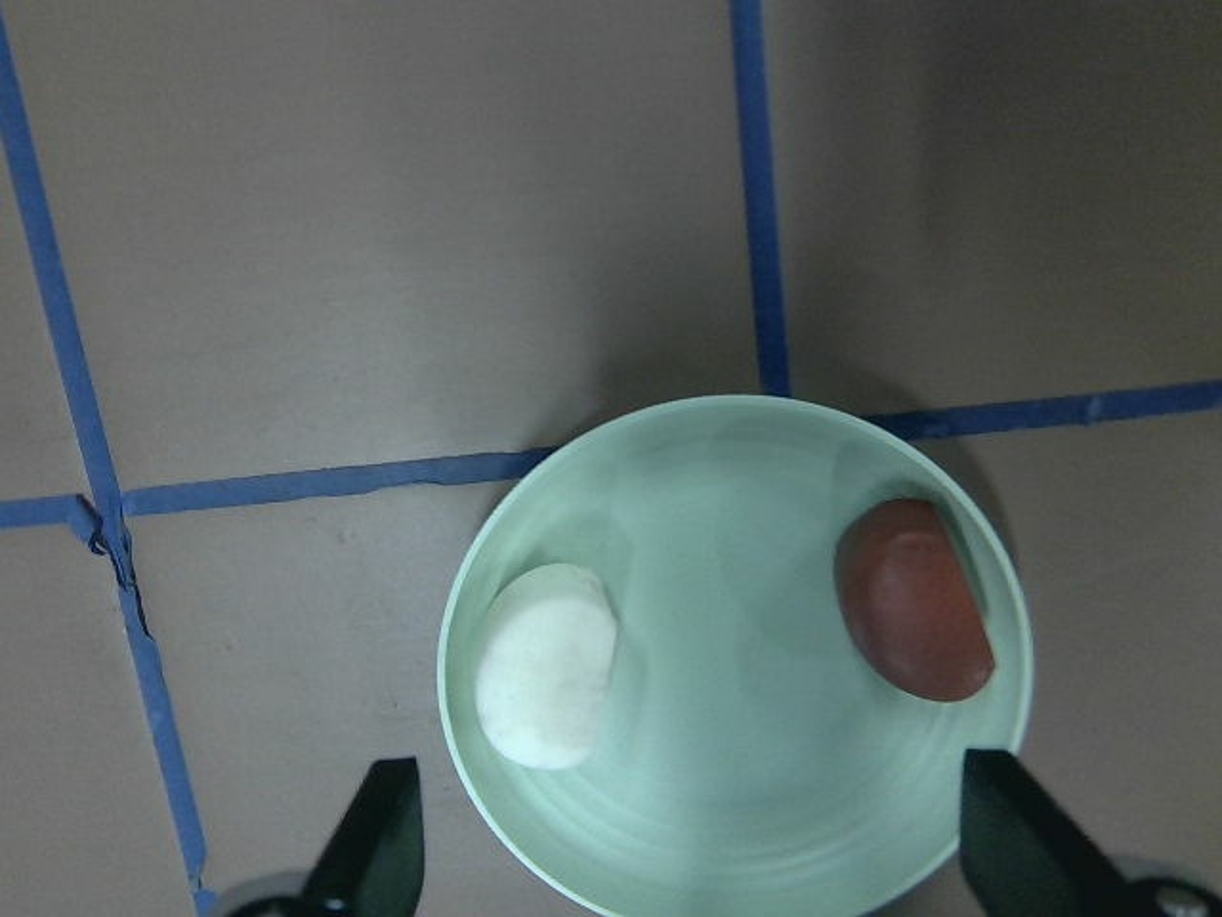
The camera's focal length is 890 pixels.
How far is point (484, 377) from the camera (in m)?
0.30
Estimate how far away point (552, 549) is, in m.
0.31
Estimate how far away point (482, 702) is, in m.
0.29
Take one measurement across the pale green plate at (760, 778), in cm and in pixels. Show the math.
Real size ≈ 19.6 cm
Edge pixels: (440, 656), (1030, 656)
Apparent size = 1030 − 440 = 590 px
